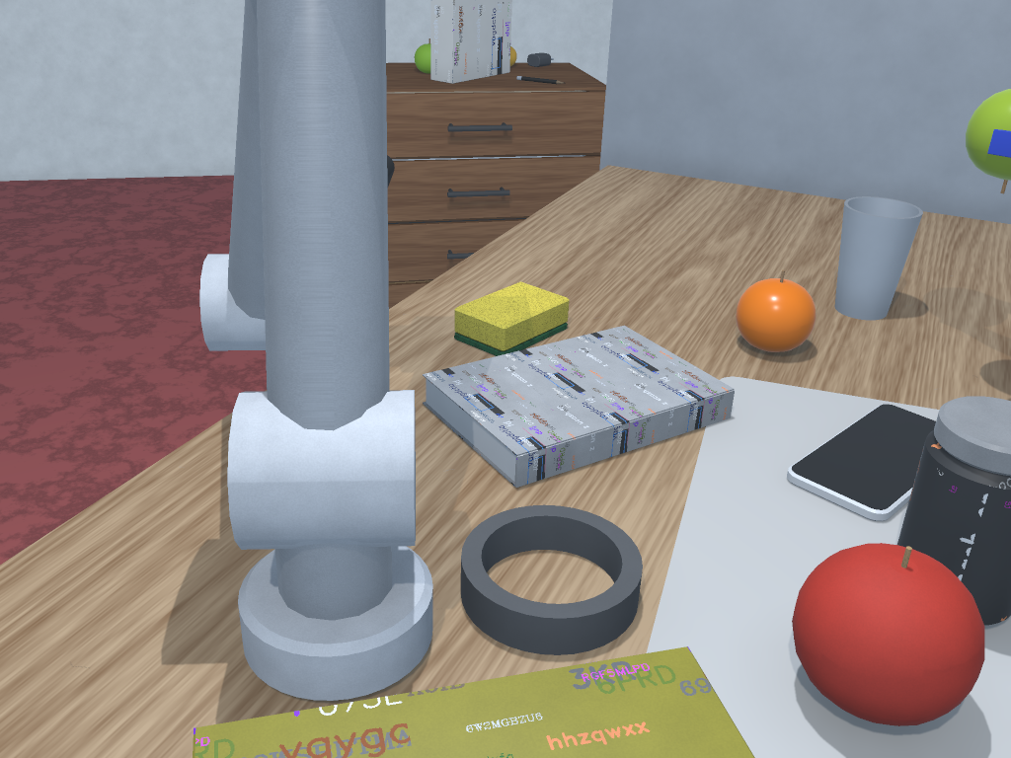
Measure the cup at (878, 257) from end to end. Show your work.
Real size: about 11.4 cm
Edge pixels: (872, 319), (884, 197)
Apparent size = sqrt((884 - 872)^2 + (319 - 197)^2) = 123 px
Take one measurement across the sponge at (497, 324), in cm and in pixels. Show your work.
Real size: about 10.0 cm
Edge pixels: (459, 340), (566, 298)
Apparent size = sqrt((566 - 459)^2 + (340 - 298)^2) = 115 px
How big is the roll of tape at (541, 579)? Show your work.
Real size: about 9.3 cm
Edge pixels: (461, 577), (640, 582)
Apparent size = sqrt((640 - 461)^2 + (582 - 577)^2) = 179 px
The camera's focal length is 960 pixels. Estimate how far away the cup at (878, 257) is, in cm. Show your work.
Distance = focal length * real size / apparent size = 960 * 11.4 / 123 = 89.0 cm
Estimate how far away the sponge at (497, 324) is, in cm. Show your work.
Distance = focal length * real size / apparent size = 960 * 10.0 / 115 = 83.5 cm
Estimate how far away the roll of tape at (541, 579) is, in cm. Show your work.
Distance = focal length * real size / apparent size = 960 * 9.3 / 179 = 49.9 cm
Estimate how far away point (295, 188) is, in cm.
40.3
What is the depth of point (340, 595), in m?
0.45
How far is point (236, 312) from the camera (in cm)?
68.4
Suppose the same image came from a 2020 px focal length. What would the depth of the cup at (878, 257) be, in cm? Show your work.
Distance = focal length * real size / apparent size = 2020 * 11.4 / 123 = 187.2 cm
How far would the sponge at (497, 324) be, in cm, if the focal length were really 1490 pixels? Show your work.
Distance = focal length * real size / apparent size = 1490 * 10.0 / 115 = 129.6 cm
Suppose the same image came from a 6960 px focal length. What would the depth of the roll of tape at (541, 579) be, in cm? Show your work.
Distance = focal length * real size / apparent size = 6960 * 9.3 / 179 = 361.6 cm
